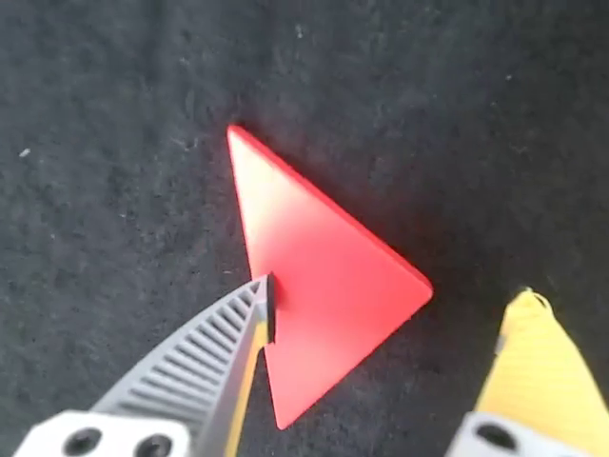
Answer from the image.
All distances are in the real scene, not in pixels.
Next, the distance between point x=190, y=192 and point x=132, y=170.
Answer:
1.7cm
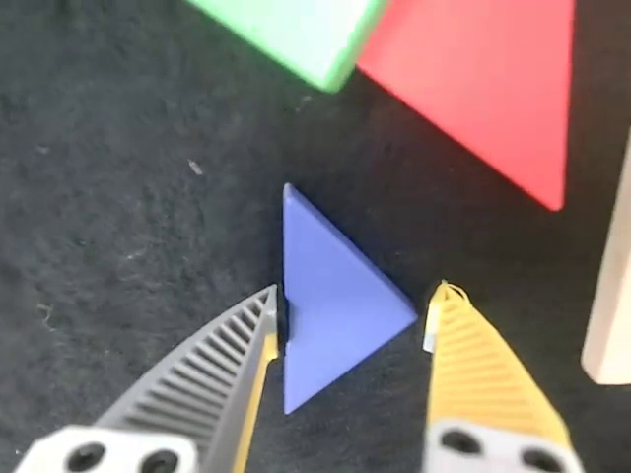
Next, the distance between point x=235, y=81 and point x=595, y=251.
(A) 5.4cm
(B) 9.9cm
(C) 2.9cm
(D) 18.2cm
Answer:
B
